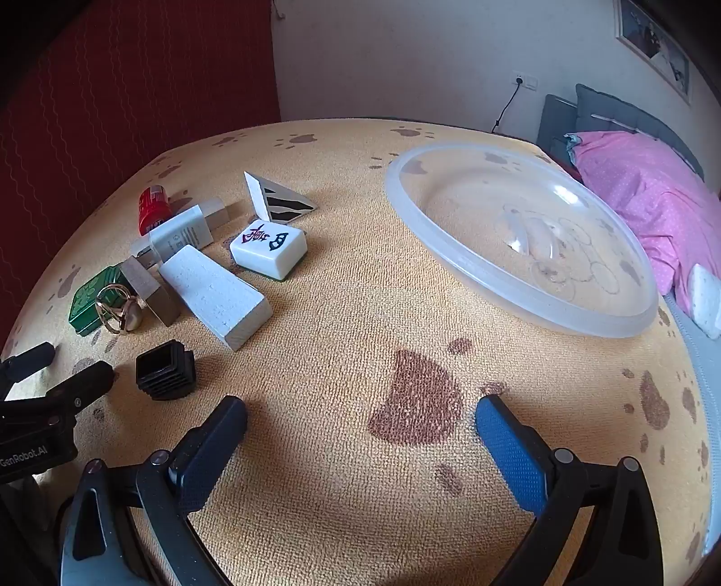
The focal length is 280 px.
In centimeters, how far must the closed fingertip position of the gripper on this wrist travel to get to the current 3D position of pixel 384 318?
3.8

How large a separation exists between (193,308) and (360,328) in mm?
87

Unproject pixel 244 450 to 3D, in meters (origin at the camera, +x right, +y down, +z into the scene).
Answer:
(-0.048, 0.054, 0.097)

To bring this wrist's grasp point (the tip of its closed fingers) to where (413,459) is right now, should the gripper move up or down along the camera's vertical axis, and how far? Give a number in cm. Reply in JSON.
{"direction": "down", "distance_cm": 1.8}

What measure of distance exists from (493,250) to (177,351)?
193mm

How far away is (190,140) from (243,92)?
467 mm

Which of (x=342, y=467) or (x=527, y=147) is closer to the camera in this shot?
(x=342, y=467)

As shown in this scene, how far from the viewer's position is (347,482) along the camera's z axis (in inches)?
3.60

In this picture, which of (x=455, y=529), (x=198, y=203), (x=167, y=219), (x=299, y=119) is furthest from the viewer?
(x=299, y=119)

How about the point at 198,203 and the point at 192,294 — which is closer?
the point at 192,294

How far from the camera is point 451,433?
10.2 centimetres

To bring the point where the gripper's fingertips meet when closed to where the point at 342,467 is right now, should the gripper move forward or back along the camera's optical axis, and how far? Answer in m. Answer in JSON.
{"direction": "back", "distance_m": 0.034}

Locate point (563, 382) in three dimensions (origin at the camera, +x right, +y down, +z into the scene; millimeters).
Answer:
(103, 33, 112)

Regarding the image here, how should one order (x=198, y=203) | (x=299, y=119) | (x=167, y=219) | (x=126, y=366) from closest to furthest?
(x=126, y=366), (x=167, y=219), (x=198, y=203), (x=299, y=119)

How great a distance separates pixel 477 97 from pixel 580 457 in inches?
66.84

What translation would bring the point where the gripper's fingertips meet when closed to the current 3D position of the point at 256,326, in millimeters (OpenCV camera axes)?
(-53, -32, 1)

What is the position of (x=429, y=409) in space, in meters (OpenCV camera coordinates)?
(0.028, 0.038, 0.109)

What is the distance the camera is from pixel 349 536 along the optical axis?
0.078 m

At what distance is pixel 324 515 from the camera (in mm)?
83

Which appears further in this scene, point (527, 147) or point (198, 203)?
point (527, 147)

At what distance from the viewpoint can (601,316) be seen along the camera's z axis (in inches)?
3.61

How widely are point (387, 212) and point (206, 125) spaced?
0.808m

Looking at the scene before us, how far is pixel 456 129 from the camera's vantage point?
1.197ft

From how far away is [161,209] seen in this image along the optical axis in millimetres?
176

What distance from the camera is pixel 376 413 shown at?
10.8 cm

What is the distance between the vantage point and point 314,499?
0.285ft
